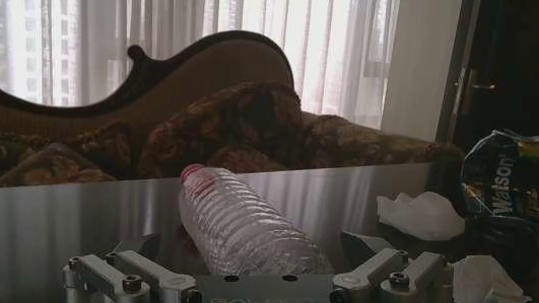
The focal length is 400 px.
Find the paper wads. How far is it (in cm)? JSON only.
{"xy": [423, 216], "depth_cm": 37.7}
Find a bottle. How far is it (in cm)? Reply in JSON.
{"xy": [240, 227], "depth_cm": 24.4}
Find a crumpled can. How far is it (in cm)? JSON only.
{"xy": [498, 179], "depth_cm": 43.6}
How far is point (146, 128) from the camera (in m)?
1.558
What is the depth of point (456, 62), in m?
2.051
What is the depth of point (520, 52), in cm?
203.9
